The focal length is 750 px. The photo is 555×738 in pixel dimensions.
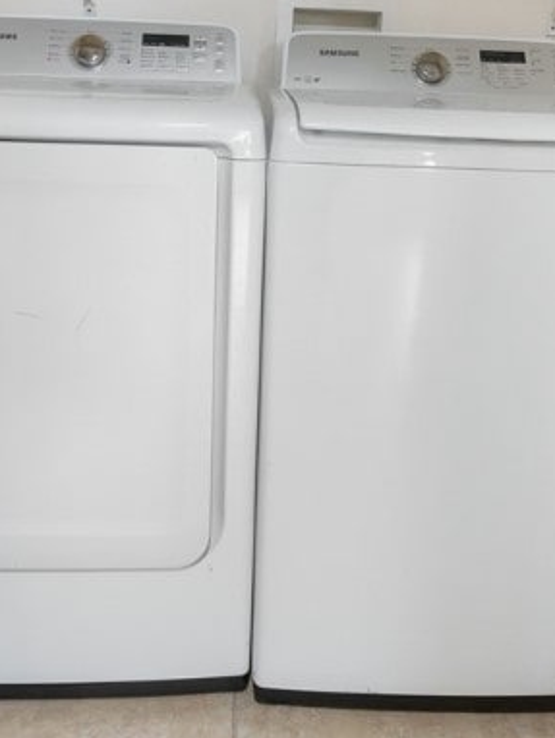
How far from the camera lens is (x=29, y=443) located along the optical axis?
133cm

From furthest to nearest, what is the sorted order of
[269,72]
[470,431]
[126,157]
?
[269,72] → [470,431] → [126,157]

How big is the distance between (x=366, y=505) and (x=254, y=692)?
1.51ft

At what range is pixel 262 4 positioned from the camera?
73.6 inches

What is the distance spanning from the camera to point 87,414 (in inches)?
51.7

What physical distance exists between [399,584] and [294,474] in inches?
11.4

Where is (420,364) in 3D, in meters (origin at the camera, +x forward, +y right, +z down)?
(1.29, 0.24, -0.02)

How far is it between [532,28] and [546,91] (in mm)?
557

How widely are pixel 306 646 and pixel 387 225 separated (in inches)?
31.6

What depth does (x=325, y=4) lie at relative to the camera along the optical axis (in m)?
1.76

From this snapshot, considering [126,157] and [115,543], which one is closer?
[126,157]

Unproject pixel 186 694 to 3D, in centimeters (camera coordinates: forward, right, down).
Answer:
(158, -18, 61)

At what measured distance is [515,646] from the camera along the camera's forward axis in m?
1.53

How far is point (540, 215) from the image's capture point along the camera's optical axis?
3.92ft

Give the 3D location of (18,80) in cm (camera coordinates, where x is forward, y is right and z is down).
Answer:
(137, -50, -56)

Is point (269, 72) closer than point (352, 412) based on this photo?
No

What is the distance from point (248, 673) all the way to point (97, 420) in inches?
24.0

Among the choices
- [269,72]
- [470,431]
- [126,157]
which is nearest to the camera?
[126,157]

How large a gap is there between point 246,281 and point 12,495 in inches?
22.0

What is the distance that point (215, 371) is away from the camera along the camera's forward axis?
1.31m

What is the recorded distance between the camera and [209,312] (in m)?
1.26

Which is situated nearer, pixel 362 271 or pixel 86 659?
pixel 362 271

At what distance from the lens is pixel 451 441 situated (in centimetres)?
135
